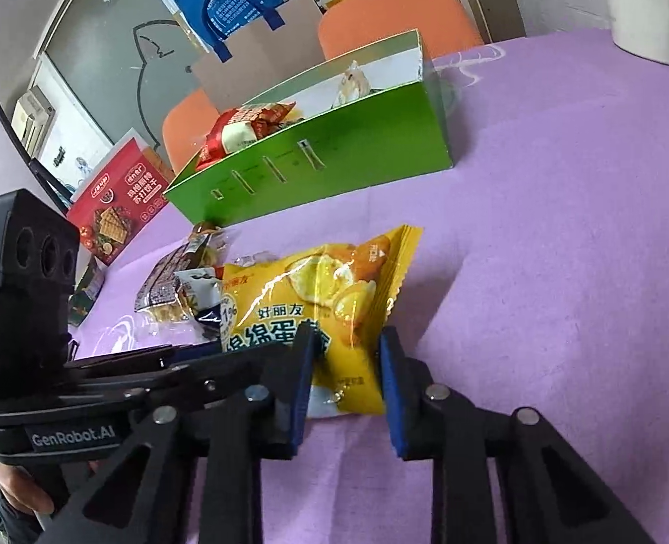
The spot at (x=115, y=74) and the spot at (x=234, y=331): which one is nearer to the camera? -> The spot at (x=234, y=331).
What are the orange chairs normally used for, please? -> Sitting on
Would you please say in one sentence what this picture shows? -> The picture shows a black gripper at a yellow snack packet on a purple-covered table with other packaged snacks and boxes behind it.
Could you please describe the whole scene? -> A black two-fingered gripper is positioned around a yellow snack packet above a purple-covered table. Other packaged snacks, a red box and a long green open box sit further back on the table. Orange chairs and a dark board with a line drawing can be seen in the background.
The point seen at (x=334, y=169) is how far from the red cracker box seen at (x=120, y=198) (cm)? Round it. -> ~49 cm.
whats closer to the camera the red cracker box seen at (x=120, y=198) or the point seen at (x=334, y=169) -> The point seen at (x=334, y=169).
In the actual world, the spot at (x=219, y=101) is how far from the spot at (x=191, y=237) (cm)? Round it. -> ~71 cm.
